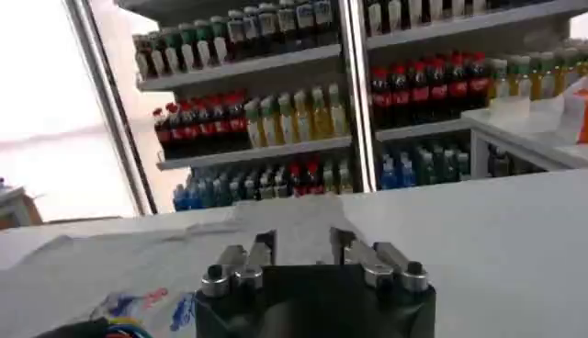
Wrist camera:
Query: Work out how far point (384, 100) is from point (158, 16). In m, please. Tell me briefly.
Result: About 1.16 m apart.
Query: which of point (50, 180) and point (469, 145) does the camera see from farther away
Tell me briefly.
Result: point (50, 180)
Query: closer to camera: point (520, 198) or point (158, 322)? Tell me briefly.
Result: Point (158, 322) is the nearer one.
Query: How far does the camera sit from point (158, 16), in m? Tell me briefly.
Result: About 1.47 m.
